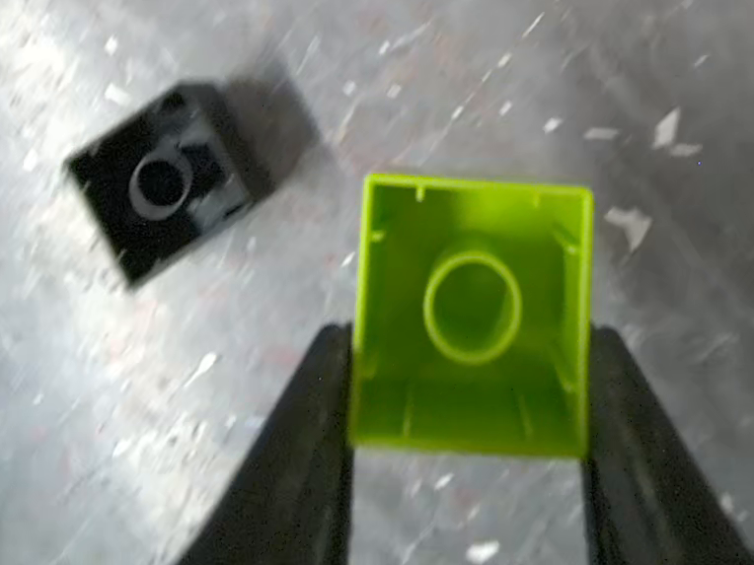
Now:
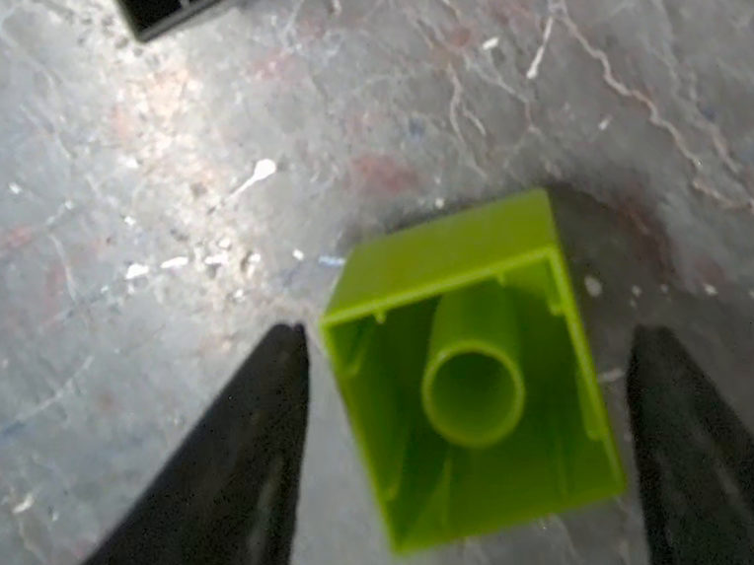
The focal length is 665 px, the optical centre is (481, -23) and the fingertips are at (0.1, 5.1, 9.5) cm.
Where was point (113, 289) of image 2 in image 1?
[105, 464]
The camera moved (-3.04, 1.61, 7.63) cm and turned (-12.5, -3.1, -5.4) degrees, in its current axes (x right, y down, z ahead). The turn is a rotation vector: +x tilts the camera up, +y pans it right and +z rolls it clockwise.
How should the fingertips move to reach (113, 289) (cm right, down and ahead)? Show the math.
In image 1: (105, 464)
Lens distortion: small, but non-square pixels can throw off triangulation
Estimated depth ~ 10.8 cm
Right of the camera ~ -6.0 cm
Down from the camera ~ 4.7 cm
Offset = (right, down, depth) - fingertips = (-6.0, 4.7, 10.8) - (0.1, 5.1, 9.5) = (-6.1, -0.4, 1.3) cm
Is that point where the fingertips would close? no
